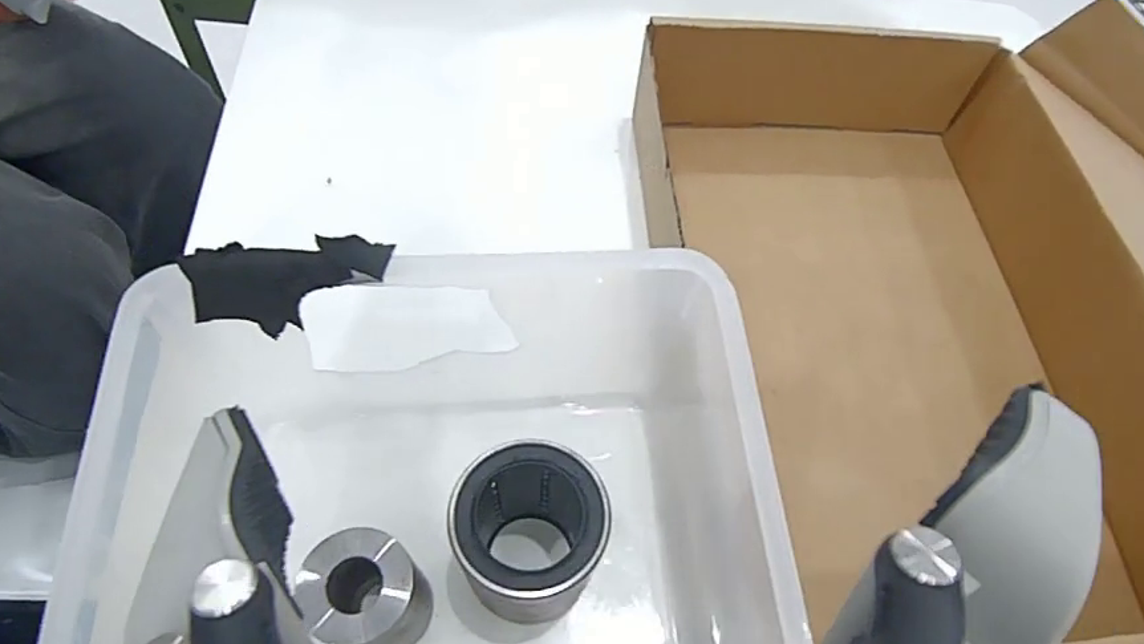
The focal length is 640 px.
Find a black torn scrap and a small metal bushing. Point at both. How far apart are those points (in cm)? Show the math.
Black torn scrap: at (238, 284), depth ≈ 20.7 cm
Small metal bushing: at (546, 489), depth ≈ 22.7 cm
Difference across the image ≈ 12.2 cm
Depth difference = 22.7 - 20.7 = 2.0 cm
Distance = sqrt(difference across the image^2 + depth difference^2) = sqrt(12.2^2 + 2.0^2) = 12.4 cm
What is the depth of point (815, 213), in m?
0.368
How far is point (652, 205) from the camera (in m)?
0.334
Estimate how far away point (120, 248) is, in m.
0.495
